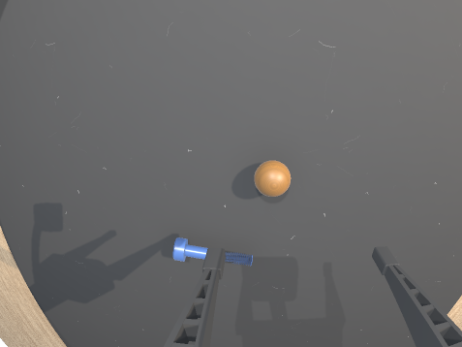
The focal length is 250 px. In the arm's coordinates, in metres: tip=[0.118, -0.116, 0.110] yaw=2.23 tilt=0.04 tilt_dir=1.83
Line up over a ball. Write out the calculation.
Ball: at (272, 178)
Where the gripper would land: (275, 164)
Gap right in the picture ≈ -0.004 m
Gap up in the picture ≈ -0.011 m
Picture right, in the arm's axes = (cos(yaw), sin(yaw)) = (cos(2.23), sin(2.23)) = (-0.612, 0.790)
Picture up, in the arm's axes = (-sin(yaw), cos(yaw)) = (-0.790, -0.612)
Move = gap right × picture right + gap up × picture up = -0.004 × (-0.612, 0.790) + (-0.011) × (-0.790, -0.612) = (0.011, 0.004) m
New position = tip + move = (0.118, -0.116) + (0.011, 0.004) = (0.129, -0.112) m
Length of the move = √(0.011² + 0.004²) = 0.012 m
Lined up before the move (within 0.02 m)? 0.012 < 0.02, so yes
